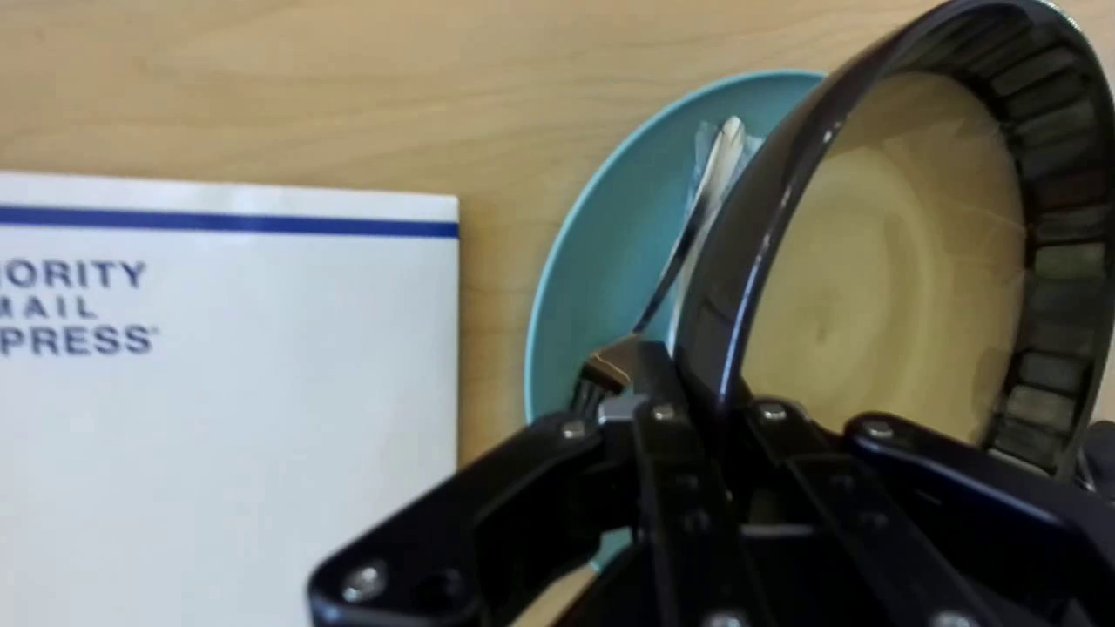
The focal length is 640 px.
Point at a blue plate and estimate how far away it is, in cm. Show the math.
Pixel: (593, 269)
Edge pixels: (524, 366), (747, 74)
Size in the image = sqrt((747 - 524)^2 + (366 - 74)^2) = 367 px
True size ≈ 15.4 cm
Depth = focal length * true size / size in the image = 640 * 15.4 / 367 = 26.9 cm
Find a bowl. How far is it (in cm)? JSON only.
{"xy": [888, 260], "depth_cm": 21.8}
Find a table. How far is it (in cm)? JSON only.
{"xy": [260, 97], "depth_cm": 21.9}
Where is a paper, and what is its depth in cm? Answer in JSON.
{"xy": [234, 418], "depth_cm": 22.9}
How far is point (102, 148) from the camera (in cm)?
20.5
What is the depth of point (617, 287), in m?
0.27
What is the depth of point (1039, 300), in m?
0.23
